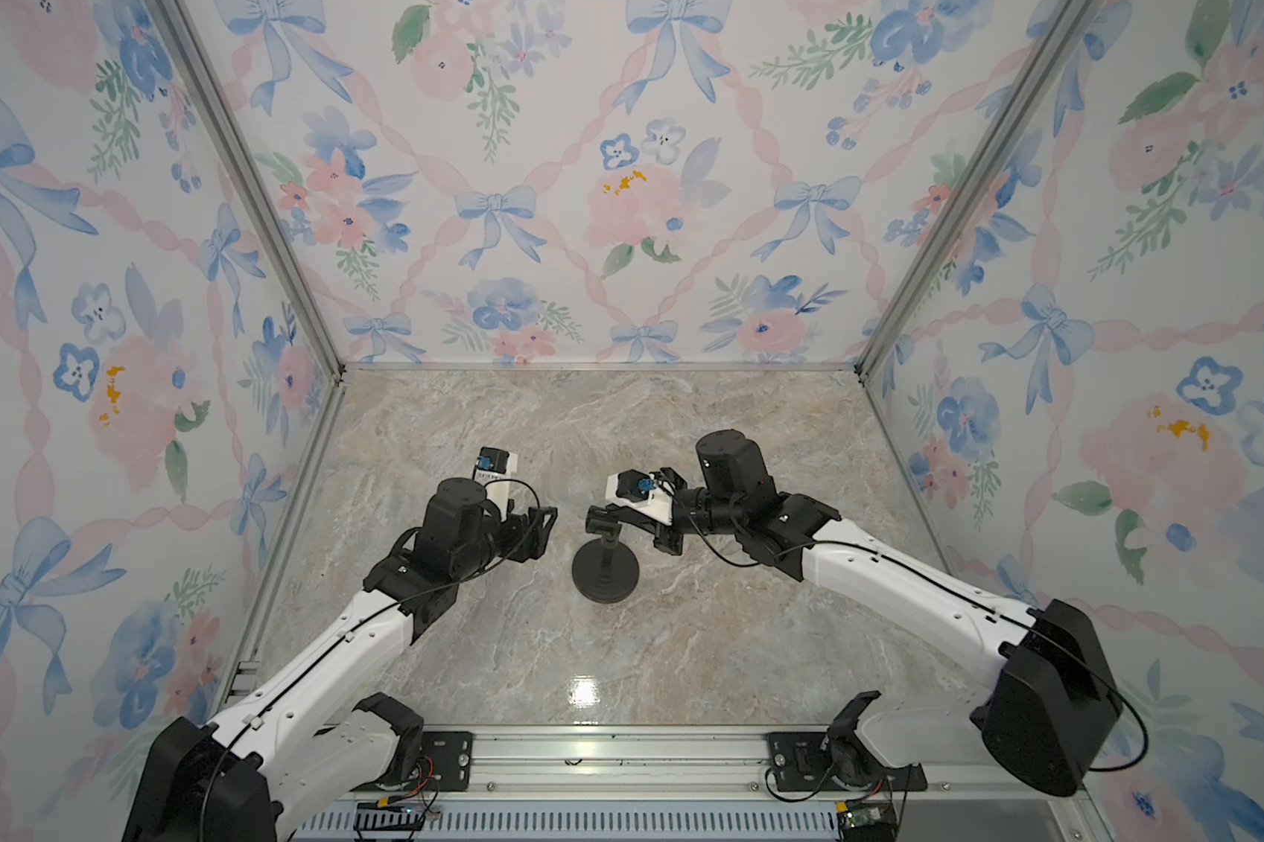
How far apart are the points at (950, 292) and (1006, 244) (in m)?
0.13
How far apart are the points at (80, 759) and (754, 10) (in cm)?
124.5
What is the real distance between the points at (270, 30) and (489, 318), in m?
0.57
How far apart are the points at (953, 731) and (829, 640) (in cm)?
35.8
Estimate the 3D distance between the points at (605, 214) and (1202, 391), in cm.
80.3
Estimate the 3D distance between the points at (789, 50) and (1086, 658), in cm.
81.1
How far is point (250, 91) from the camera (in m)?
0.83
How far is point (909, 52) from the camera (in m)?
0.80
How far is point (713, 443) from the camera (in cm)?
64.2
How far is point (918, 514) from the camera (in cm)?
105.7
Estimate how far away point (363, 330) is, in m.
1.19
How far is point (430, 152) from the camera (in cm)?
91.3
